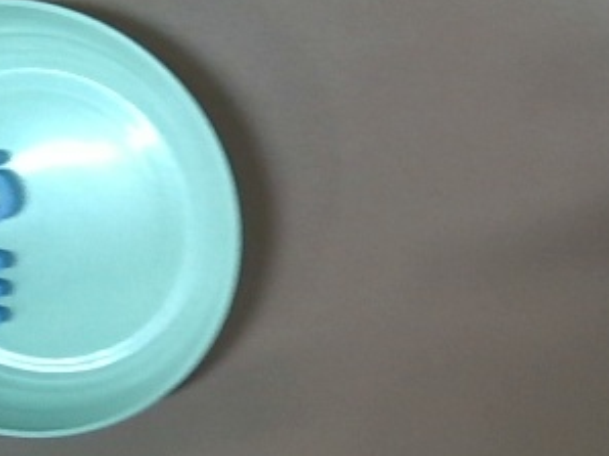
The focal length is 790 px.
Query: I'd like the distance from the camera to the surface at [464, 148]. Reply in plain English.
Result: The camera sees the surface at [464, 148] at a depth of 36.6 centimetres.
Query: If I'm looking through this camera, how far away is the surface at [395, 360]? Reply in plain English.
Result: The camera's distance to the surface at [395, 360] comes out to 39.1 centimetres.
Query: Calculate the distance from the surface at [346, 266] to the surface at [464, 148]. Reply in plain English.
Result: The distance separating the surface at [346, 266] and the surface at [464, 148] is roughly 8.1 centimetres.
Query: Tell me the distance between the surface at [395, 360] and the surface at [246, 37]. Reply in plain English.
Result: The vector from the surface at [395, 360] to the surface at [246, 37] has a length of 17.0 centimetres.
Query: Between the surface at [466, 354] and the surface at [354, 68], how far is it? Reply in plain English.
Result: A straight line from the surface at [354, 68] to the surface at [466, 354] would be 14.9 centimetres long.
Query: How much distance separates the camera from the surface at [246, 37]? Reply in plain English.
Result: The z-distance from the camera to the surface at [246, 37] is 37.3 centimetres.
Query: Please tell me the depth of the surface at [346, 266] as seen from the camera. Reply in plain English.
Result: Looking through the camera, the surface at [346, 266] is about 38.6 centimetres away.
Query: distance from camera to the surface at [354, 68]? Reply in plain English.
Result: Along the camera's viewing axis, the surface at [354, 68] is 36.7 centimetres out.
